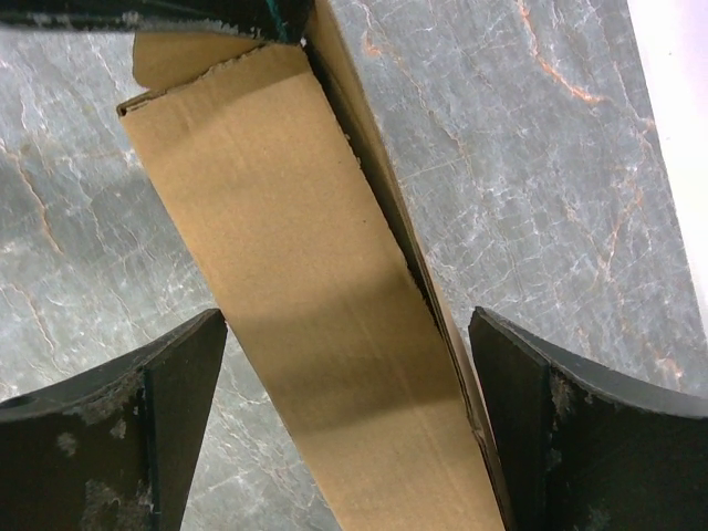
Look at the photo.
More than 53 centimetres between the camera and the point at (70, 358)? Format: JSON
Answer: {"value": false}
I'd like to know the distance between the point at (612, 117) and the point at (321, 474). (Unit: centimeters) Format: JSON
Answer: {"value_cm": 41.3}
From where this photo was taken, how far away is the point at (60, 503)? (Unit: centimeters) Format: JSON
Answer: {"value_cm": 6.8}
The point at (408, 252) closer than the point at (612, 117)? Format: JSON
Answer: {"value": true}
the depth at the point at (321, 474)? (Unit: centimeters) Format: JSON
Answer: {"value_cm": 14.9}
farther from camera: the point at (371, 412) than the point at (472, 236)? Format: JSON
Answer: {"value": false}
